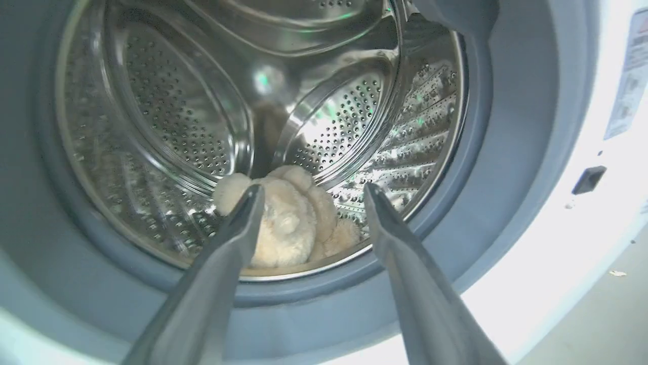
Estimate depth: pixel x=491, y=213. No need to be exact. That's 19 cm.
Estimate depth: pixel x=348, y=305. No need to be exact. That's 24 cm.
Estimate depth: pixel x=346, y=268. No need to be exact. That's 27 cm.
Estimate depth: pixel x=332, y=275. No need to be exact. That's 27 cm.
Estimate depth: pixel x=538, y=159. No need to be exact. That's 16 cm.
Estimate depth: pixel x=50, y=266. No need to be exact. That's 12 cm.
